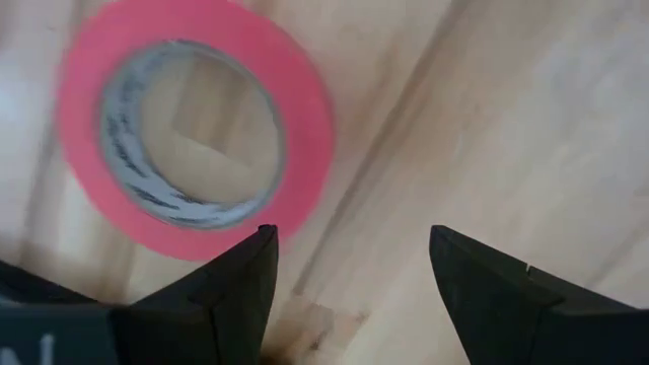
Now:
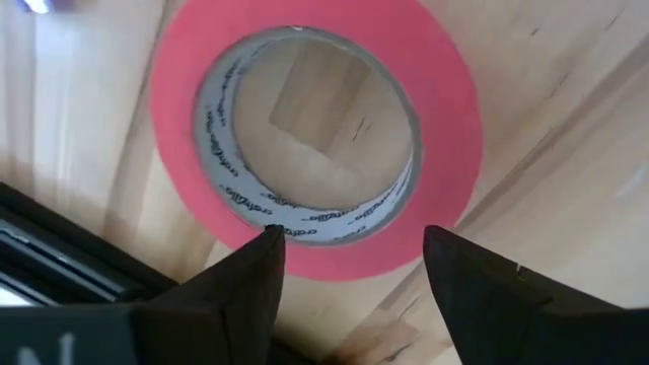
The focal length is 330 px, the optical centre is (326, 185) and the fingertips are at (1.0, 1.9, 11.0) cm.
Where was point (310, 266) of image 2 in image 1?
[212, 248]
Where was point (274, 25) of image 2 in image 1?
[154, 39]
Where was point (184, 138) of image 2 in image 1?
[90, 143]
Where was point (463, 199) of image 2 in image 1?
[320, 181]
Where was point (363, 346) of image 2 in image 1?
[288, 338]
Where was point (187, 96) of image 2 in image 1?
[89, 105]
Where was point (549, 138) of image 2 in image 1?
[389, 120]
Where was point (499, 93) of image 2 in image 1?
[346, 86]
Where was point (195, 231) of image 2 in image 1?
[116, 241]
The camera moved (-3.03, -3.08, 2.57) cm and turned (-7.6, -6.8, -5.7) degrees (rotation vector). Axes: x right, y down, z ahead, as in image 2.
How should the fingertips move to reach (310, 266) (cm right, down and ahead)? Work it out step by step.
In image 1: (212, 248)
Lens distortion: small
Corrected for the turn = (212, 248) rotated by (7.6, 6.8, 5.7) degrees = (252, 193)
Disparity in y = 193 - 266 = -73 px
Pixels from centre = 193 - 185 = 8 px
Depth = (focal length * move down - pixels from centre * move ahead) / disparity = (330 * (-3.08) - 8 * 2.57) / (-73) = (-1016.4 - 20.56) / (-73) = -1036.96 / (-73) = 14.2 cm
Right of the camera = (x - centre x) * depth / focal length = (310 - 326) * 14.2 / 330 = -0.7 cm
Down from the camera = (y - centre y) * depth / focal length = (266 - 185) * 14.2 / 330 = 3.5 cm
Offset = (right, down, depth) - fingertips = (-0.7, 3.5, 14.2) - (1.0, 1.9, 11.0) = (-1.7, 1.6, 3.2) cm
Between the fingers? no
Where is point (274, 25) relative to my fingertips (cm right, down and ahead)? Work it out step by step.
In image 1: (154, 39)
Lens distortion: small
Corrected for the turn = (154, 39) rotated by (7.6, 6.8, 5.7) degrees = (208, -23)
Disparity in x = 208 - 274 = -66 px
Pixels from centre = 208 - 326 = -118 px
Depth = (focal length * move right - pixels from centre * move ahead) / disparity = (330 * (-3.03) - (-118) * 2.57) / (-66) = (-999.9 - (-303.26)) / (-66) = -696.64 / (-66) = 10.6 cm
Right of the camera = (x - centre x) * depth / focal length = (274 - 326) * 10.6 / 330 = -1.7 cm
Down from the camera = (y - centre y) * depth / focal length = (25 - 185) * 10.6 / 330 = -5.1 cm
Offset = (right, down, depth) - fingertips = (-1.7, -5.1, 10.6) - (1.0, 1.9, 11.0) = (-2.7, -7.0, -0.4) cm
Between the fingers? no
